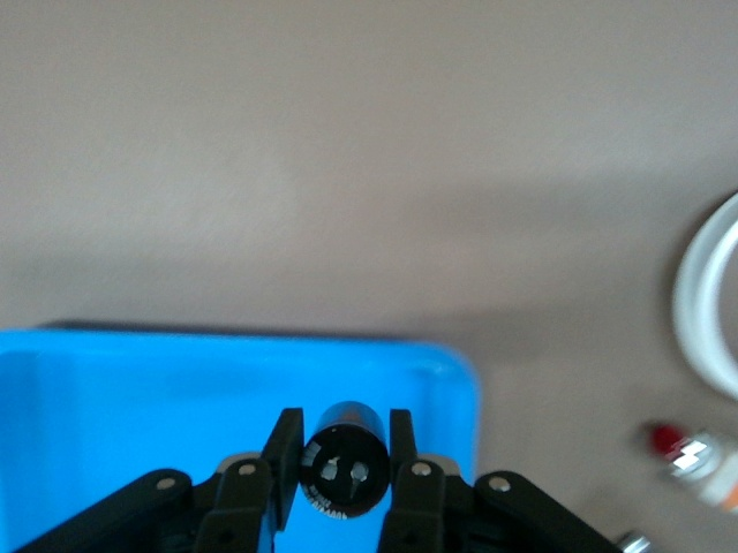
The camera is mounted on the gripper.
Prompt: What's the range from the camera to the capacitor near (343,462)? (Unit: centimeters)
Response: 13.4 centimeters

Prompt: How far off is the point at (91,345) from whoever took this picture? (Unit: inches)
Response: 11.2 inches

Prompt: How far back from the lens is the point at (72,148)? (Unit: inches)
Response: 11.6 inches

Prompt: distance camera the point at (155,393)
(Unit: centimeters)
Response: 31.9 centimeters

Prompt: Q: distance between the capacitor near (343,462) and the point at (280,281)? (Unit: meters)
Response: 0.190 meters

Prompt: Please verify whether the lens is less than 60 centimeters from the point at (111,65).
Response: Yep

